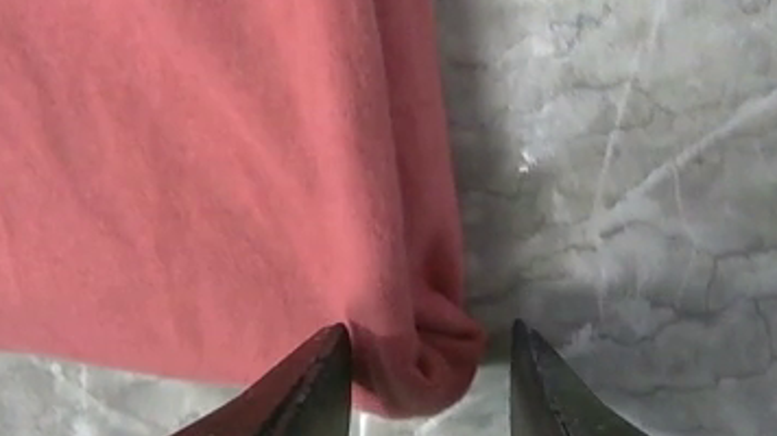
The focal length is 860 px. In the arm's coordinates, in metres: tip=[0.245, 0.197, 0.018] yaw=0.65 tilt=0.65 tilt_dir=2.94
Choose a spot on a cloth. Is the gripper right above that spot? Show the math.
Cloth: at (94, 83)
Spot straight below the gripper: (427, 350)
Gap right in the image ≈ -0.072 m
Gap up in the image ≈ 0.039 m
Image right, in the arm's axes = (cos(yaw), sin(yaw)) = (cos(0.65), sin(0.65)) = (0.796, 0.605)
Image up, in the arm's axes = (-sin(yaw), cos(yaw)) = (-0.605, 0.796)
Move = gap right × image right + gap up × image up = -0.072 × (0.796, 0.605) + 0.039 × (-0.605, 0.796) = (-0.081, -0.013) m
Goal = tip + move = (0.245, 0.197) + (-0.081, -0.013) = (0.164, 0.184) m
Length of the move = √((-0.081)² + (-0.013)²) = 0.082 m
Lined up (within 0.02 m)? 0.082 ≥ 0.02, so no
